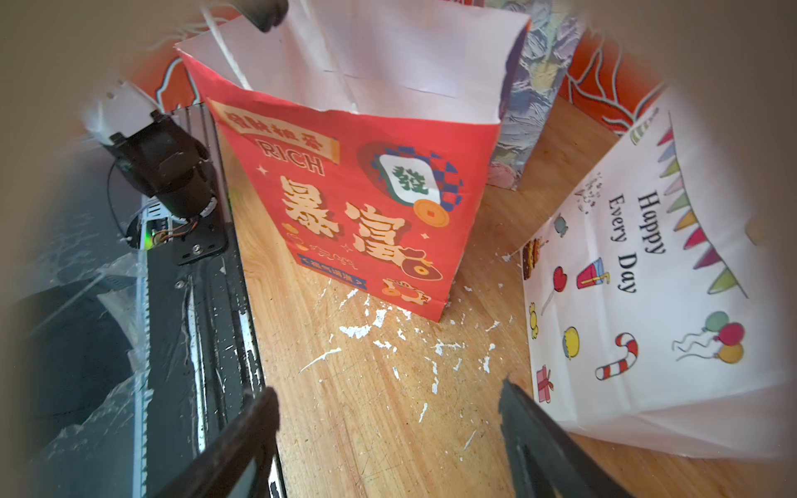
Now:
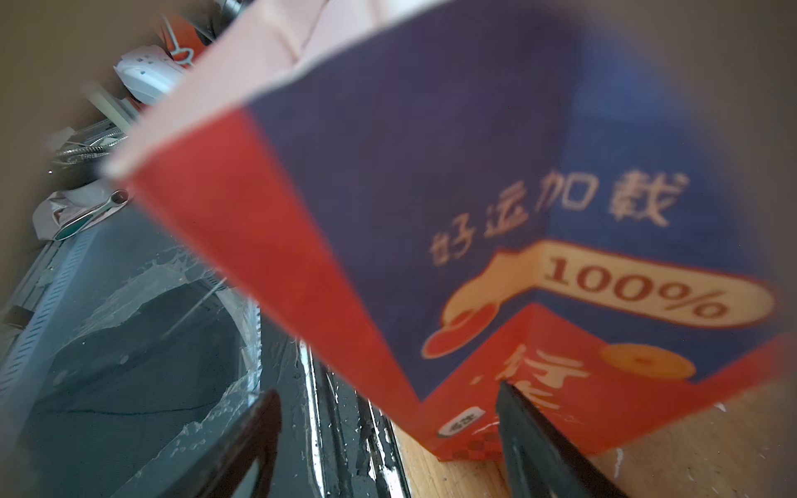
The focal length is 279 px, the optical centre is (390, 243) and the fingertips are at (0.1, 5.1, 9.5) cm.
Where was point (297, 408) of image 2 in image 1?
[185, 401]
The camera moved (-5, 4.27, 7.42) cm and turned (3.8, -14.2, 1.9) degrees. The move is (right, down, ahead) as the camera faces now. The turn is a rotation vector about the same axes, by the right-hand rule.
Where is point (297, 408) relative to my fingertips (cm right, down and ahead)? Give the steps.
Match in image 1: (185, 401)
Lens distortion: small
Corrected for the turn = (185, 401) rotated by (-3.8, 14.2, -1.9) degrees = (276, 408)
Shift in x = 276 - 297 = -21 px
Pixels from centre = 276 - 390 = -114 px
Depth = (focal length * move right - pixels from centre * move ahead) / shift = (279 * (-5) - (-114) * 7.42) / (-21) = (-1395 - (-845.88)) / (-21) = -549.12 / (-21) = 26.1 cm
Right of the camera: about -8.7 cm
Down from the camera: about 14.4 cm
Offset = (right, down, depth) - fingertips = (-8.7, 14.4, 26.1) - (0.1, 5.1, 9.5) = (-8.8, 9.3, 16.6) cm
Would closing now pinch that exact spot? no
